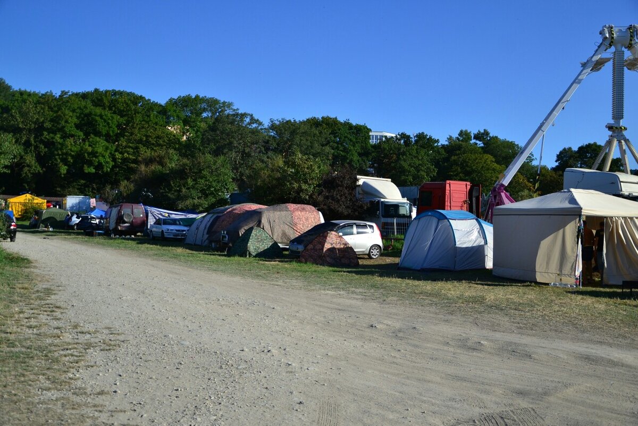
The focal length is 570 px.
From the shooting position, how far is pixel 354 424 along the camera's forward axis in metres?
4.93

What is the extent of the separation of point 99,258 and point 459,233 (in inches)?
491

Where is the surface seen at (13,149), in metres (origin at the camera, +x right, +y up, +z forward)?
(-14.61, 3.05, 27.16)

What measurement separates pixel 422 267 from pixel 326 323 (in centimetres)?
969

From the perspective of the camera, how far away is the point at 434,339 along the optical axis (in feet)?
27.5

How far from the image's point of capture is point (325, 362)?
6.87 meters

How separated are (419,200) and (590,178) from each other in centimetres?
837

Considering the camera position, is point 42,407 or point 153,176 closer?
point 42,407

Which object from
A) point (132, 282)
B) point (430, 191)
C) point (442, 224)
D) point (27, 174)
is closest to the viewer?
point (132, 282)

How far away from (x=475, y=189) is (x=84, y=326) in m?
23.3

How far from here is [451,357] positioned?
24.0ft

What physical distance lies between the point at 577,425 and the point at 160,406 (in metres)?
3.73

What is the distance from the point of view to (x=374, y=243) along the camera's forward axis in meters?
23.0

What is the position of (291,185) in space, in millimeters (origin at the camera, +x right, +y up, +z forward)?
(-1555, 1540, 32250)

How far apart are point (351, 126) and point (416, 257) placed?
5071cm

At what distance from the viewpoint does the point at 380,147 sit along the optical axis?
218ft

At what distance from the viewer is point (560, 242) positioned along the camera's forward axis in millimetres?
15078

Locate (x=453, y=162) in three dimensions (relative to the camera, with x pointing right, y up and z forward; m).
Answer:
(13.80, 5.19, 58.38)

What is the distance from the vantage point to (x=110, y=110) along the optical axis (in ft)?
215

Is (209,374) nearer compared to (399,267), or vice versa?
(209,374)

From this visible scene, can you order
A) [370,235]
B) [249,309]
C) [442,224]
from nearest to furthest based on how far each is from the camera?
[249,309] → [442,224] → [370,235]

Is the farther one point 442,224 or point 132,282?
point 442,224

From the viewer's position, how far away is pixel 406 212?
2836cm
